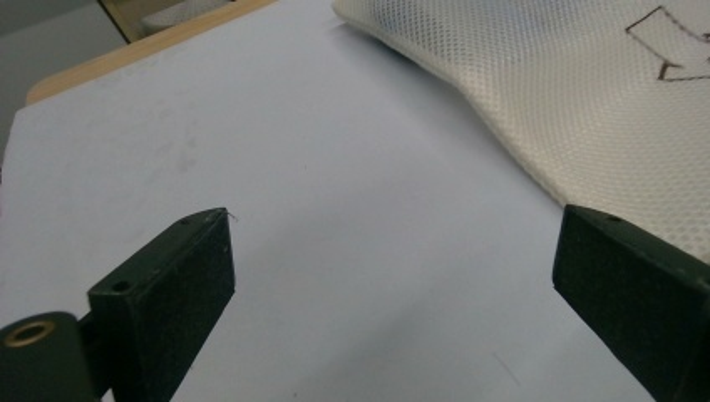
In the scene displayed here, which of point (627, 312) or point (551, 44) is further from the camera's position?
point (551, 44)

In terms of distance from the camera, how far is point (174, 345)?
0.069m

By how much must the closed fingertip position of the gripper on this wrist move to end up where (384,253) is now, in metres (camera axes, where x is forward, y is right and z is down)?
(0.060, 0.004, 0.018)

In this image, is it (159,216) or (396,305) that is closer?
(396,305)

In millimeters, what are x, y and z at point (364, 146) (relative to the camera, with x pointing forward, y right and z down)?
(219, 5, -33)

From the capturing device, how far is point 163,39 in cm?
38.1

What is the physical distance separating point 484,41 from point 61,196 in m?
0.289

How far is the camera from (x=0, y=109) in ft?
3.680

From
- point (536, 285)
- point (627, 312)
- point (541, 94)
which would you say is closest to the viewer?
point (627, 312)

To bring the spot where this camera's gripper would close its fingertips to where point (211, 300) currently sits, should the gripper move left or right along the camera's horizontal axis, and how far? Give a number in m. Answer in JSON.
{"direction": "left", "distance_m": 0.042}

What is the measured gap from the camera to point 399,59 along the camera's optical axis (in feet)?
0.881

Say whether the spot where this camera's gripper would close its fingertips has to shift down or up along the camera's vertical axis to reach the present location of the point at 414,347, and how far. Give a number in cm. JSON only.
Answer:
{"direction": "down", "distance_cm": 5.1}

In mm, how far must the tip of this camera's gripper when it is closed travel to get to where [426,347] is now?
63

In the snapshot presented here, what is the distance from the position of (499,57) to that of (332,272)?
15.6cm

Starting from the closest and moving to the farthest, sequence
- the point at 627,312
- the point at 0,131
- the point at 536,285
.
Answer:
the point at 627,312
the point at 536,285
the point at 0,131

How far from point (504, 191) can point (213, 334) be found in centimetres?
15.6

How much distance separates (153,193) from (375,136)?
0.471ft

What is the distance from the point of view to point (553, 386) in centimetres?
13.1

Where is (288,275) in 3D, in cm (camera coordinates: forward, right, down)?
(17.5, -3.2, 3.6)

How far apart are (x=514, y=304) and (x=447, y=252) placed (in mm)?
35

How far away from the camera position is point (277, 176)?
21.7 cm

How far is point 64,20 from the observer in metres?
1.063

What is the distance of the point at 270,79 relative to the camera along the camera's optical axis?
0.281 meters

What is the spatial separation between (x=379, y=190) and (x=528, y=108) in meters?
0.095

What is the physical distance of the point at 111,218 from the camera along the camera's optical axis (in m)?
0.220

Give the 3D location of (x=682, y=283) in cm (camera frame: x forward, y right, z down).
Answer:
(6.2, 5.6, 1.4)
